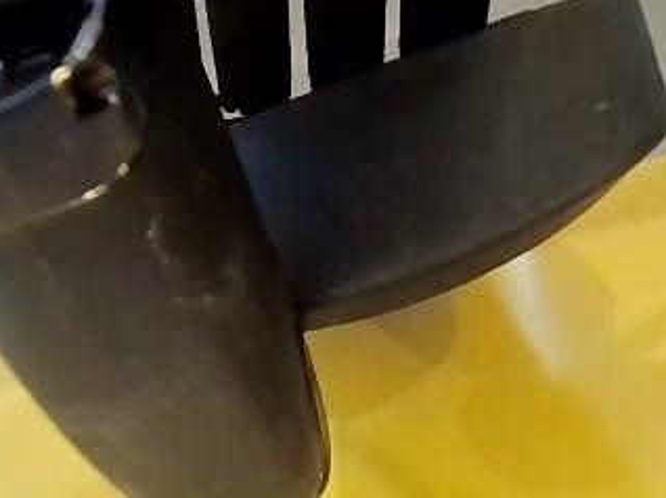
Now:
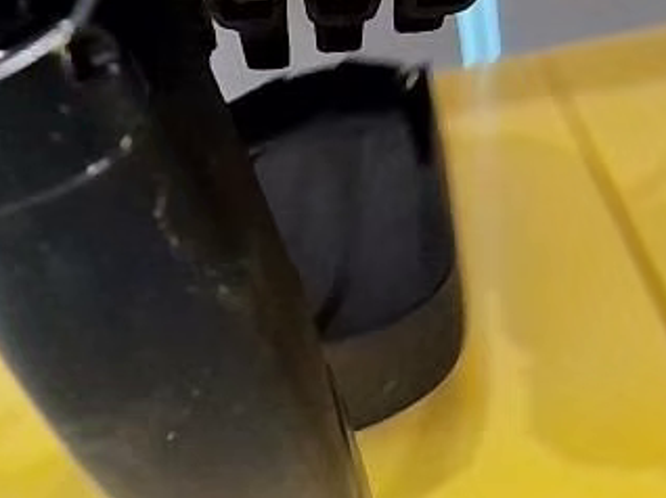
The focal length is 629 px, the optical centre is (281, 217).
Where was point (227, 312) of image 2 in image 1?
on the gripper
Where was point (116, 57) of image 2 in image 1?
on the gripper
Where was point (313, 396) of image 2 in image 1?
on the gripper
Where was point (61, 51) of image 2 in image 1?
moved
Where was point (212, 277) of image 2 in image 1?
on the gripper
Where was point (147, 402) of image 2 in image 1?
on the gripper
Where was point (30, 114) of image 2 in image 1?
on the gripper
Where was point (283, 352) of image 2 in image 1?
on the gripper
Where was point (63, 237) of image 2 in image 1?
on the gripper
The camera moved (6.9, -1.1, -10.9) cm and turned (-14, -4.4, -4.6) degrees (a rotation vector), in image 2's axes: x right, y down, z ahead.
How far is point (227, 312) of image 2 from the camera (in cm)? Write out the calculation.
Match in image 1: it moves with the camera, so can't triangulate
Depth by eye ≈ 6.5 cm
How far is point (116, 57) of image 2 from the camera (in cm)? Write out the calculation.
Match in image 1: it moves with the camera, so can't triangulate
Depth by eye ≈ 5.3 cm
